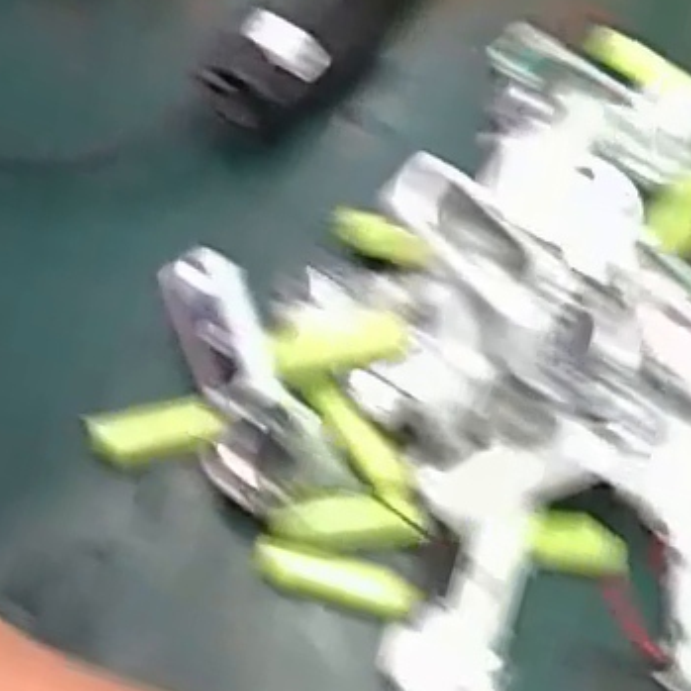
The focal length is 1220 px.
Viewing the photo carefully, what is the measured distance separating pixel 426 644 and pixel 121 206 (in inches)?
8.02

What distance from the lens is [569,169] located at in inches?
18.63

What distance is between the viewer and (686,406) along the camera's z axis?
1.382ft

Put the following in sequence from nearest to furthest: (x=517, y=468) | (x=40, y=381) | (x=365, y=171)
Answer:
1. (x=517, y=468)
2. (x=40, y=381)
3. (x=365, y=171)

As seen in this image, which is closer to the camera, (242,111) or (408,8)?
(242,111)

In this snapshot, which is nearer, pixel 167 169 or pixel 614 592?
pixel 614 592

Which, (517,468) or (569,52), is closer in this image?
(517,468)

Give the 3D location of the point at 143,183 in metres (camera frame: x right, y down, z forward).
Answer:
(-0.079, -0.063, 0.478)

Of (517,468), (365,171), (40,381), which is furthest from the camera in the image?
(365,171)

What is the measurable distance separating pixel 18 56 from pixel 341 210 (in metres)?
0.160

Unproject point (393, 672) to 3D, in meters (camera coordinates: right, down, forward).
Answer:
(0.016, 0.109, 0.405)

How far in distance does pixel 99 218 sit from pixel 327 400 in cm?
11.7

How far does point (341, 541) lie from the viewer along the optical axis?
436 mm

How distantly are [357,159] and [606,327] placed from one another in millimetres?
155

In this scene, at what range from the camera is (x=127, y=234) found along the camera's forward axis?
474mm

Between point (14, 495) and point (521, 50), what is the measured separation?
0.280 meters

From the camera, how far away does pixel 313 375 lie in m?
0.444

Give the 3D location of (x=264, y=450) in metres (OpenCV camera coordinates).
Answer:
(-0.028, 0.036, 0.423)

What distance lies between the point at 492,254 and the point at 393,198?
3.7cm

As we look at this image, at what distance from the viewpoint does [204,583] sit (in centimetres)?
43.6

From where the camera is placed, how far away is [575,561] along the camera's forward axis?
1.410 feet

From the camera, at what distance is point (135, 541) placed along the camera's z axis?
0.441 m

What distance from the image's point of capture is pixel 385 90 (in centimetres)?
53.1
